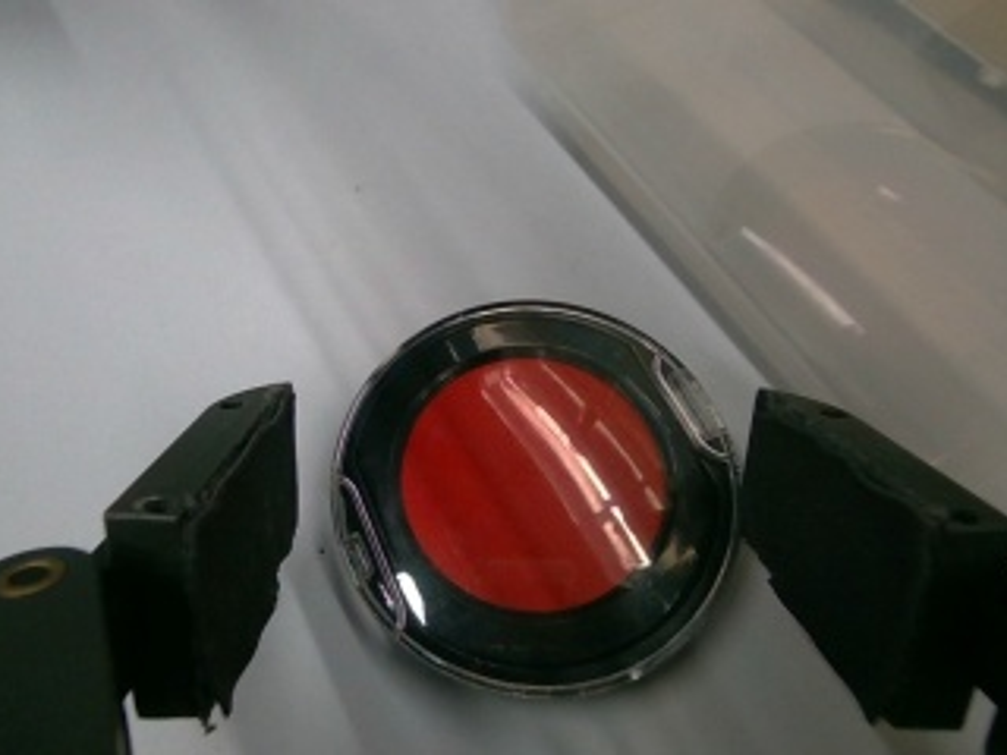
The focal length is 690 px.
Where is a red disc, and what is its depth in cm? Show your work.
Pixel: (533, 470)
Edge pixels: (413, 525), (655, 444)
Apparent size = sqrt((655 - 413)^2 + (525 - 444)^2) = 255 px
Real size: about 4.0 cm
Distance from the camera = focal length * real size / apparent size = 690 * 4.0 / 255 = 10.8 cm
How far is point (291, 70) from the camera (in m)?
0.157
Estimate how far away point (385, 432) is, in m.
0.109
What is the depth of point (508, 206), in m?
0.139
